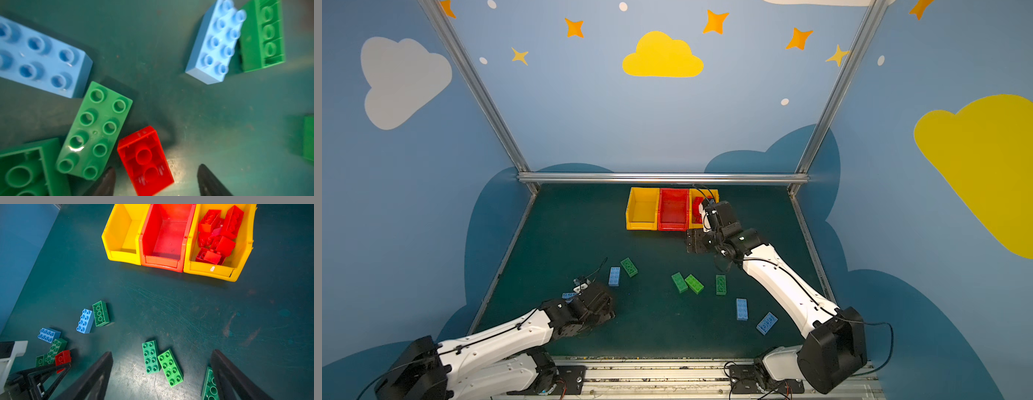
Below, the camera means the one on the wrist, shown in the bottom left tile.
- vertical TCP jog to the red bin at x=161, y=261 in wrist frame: Up 3.1 cm.
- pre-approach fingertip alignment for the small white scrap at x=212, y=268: Right 12.7 cm, up 2.5 cm.
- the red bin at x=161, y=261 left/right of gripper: Right.
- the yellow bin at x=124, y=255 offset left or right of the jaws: Left 9.3 cm.
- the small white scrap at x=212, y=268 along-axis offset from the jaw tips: 18.5 cm.
